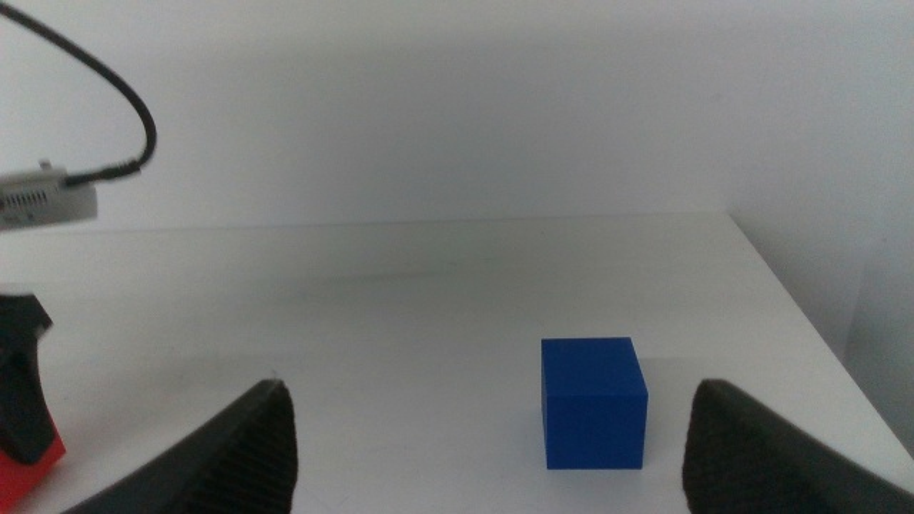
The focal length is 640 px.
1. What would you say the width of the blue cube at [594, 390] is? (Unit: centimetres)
About 5.0 centimetres.
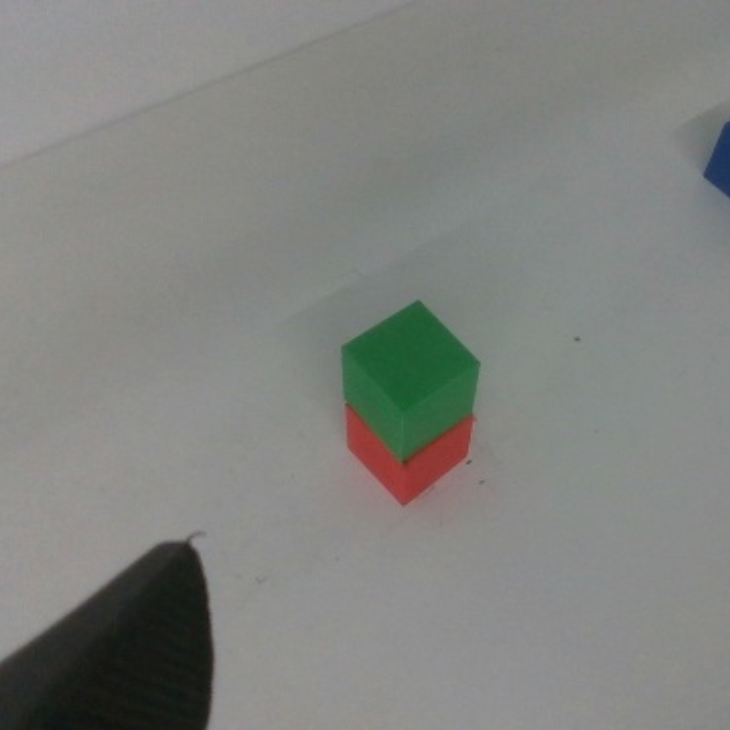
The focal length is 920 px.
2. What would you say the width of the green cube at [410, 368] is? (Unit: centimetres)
About 6.4 centimetres.
